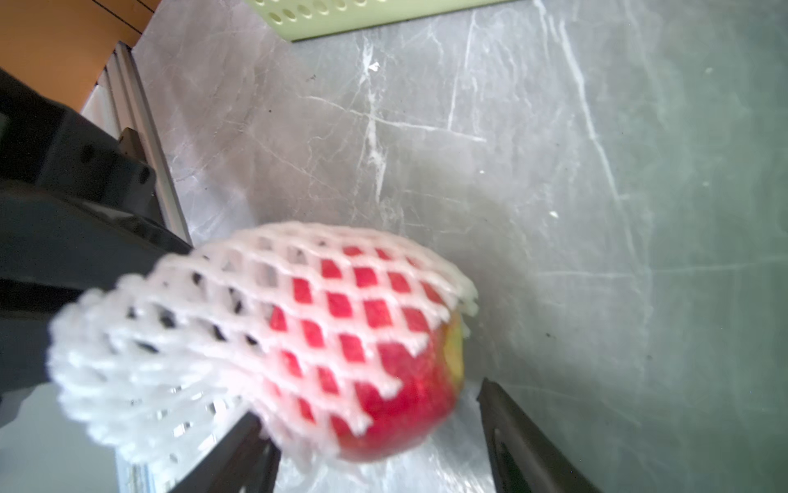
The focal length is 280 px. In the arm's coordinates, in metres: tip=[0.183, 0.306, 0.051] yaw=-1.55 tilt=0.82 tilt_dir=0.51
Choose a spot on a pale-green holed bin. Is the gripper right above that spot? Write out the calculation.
Pale-green holed bin: at (302, 19)
Where the gripper would land: (425, 376)
Gap right in the image ≈ -0.075 m
Gap up in the image ≈ 0.209 m
Image right, in the arm's axes = (cos(yaw), sin(yaw)) = (cos(-1.55), sin(-1.55)) = (0.021, -1.000)
Image up, in the arm's axes = (-sin(yaw), cos(yaw)) = (1.000, 0.021)
Move = gap right × image right + gap up × image up = -0.075 × (0.021, -1.000) + 0.209 × (1.000, 0.021) = (0.207, 0.079) m
Goal = tip + move = (0.183, 0.306) + (0.207, 0.079) = (0.390, 0.385) m
Distance to move = √(0.207² + 0.079²) = 0.222 m
Lined up (within 0.02 m)? 0.222 ≥ 0.02, so no
